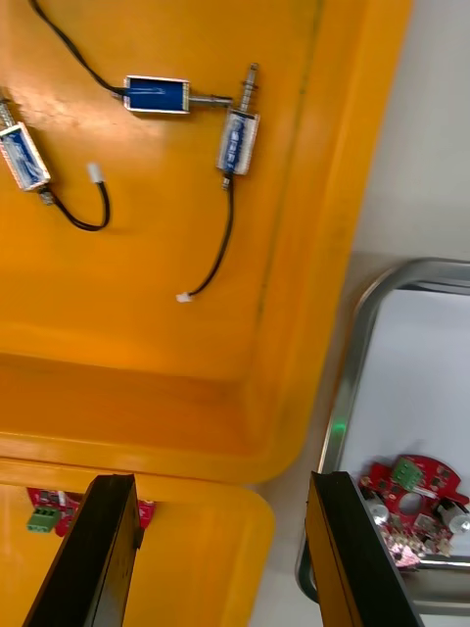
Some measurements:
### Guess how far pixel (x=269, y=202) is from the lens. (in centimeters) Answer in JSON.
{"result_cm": 21.5}

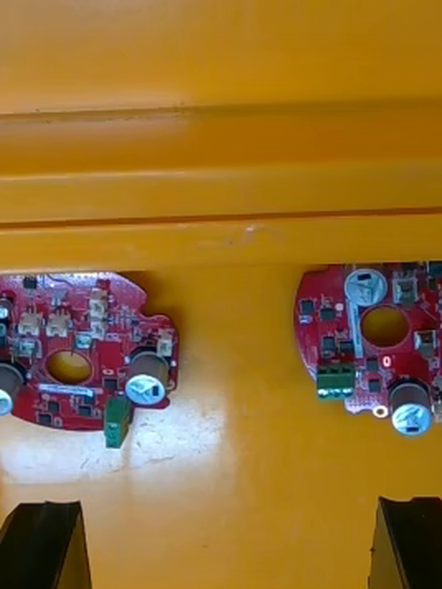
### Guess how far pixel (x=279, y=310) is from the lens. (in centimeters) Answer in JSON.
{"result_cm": 27.5}

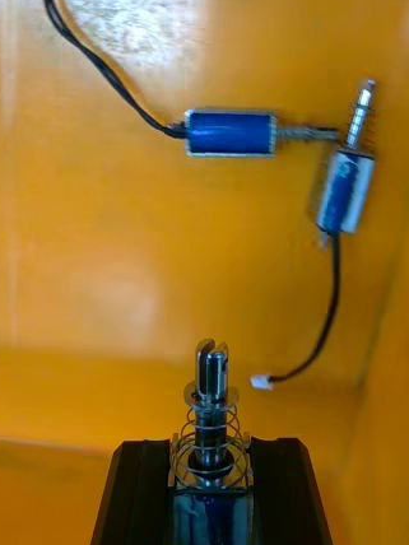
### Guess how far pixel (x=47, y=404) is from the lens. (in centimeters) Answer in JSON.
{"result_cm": 23.1}

